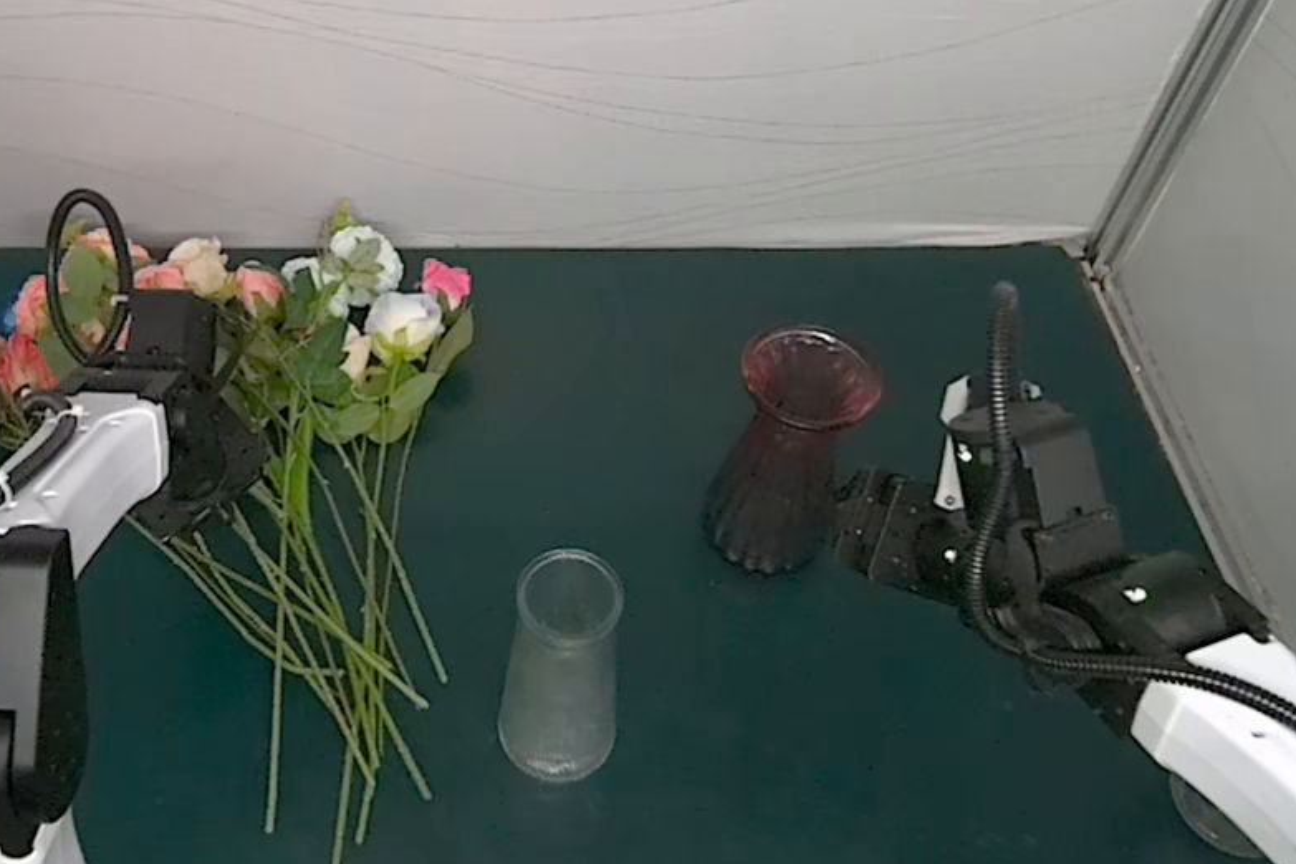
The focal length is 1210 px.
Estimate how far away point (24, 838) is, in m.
0.516
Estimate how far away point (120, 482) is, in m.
0.647
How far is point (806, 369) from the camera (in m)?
0.907
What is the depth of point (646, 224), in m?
1.253
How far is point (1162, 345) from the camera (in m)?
1.226
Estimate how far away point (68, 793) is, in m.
0.537
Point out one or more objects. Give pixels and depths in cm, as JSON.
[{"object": "red ribbed glass vase", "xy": [775, 520], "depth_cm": 95.0}]
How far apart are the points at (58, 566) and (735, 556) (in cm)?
61.6
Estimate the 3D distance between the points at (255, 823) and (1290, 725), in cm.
64.2
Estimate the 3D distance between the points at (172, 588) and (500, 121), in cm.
52.2
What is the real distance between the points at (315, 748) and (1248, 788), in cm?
60.8
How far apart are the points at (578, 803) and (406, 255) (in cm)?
54.1
